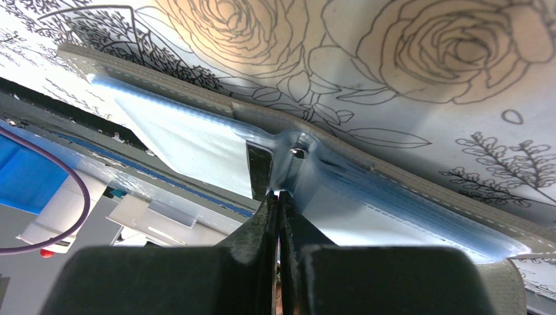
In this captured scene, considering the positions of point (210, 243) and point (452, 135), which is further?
point (210, 243)

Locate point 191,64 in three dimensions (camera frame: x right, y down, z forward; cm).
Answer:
(-2.5, -2.7, 8.0)

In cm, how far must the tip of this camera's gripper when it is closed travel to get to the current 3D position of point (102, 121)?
13.2

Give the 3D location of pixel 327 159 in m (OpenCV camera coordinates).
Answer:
(0.014, 0.000, 0.082)

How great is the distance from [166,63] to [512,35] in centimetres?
8.2

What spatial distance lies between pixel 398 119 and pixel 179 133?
7.3cm

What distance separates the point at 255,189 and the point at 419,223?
0.074 meters

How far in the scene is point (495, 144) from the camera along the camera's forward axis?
0.061 metres

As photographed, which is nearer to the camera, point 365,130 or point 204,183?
point 365,130

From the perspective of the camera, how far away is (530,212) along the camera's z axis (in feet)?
0.261

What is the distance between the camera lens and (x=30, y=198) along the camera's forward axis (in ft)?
1.998

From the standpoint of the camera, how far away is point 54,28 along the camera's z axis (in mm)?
93

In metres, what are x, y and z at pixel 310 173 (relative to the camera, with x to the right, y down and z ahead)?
(0.009, 0.004, 0.088)

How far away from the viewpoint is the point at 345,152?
0.261 ft

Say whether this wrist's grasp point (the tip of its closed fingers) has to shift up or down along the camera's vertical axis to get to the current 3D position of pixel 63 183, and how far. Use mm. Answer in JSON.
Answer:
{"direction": "down", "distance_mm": 31}

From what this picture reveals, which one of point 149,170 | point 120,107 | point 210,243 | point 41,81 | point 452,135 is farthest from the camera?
point 210,243

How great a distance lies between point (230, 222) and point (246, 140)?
0.273 metres

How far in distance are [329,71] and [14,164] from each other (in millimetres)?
745

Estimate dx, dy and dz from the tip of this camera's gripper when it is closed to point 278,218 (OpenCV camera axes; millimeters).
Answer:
(0, 3, -44)

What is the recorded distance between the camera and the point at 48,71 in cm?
13.2

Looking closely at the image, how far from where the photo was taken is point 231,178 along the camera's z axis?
0.426ft

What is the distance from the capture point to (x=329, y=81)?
0.065 meters

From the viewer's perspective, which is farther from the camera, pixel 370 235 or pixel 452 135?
pixel 370 235

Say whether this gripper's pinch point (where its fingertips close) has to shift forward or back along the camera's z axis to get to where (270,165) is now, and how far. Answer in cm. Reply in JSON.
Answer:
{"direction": "back", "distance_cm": 5.1}

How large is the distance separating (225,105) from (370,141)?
4.2 cm

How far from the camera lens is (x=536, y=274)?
0.118 metres

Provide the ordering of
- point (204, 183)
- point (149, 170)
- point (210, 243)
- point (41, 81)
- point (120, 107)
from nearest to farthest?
point (120, 107), point (41, 81), point (204, 183), point (149, 170), point (210, 243)
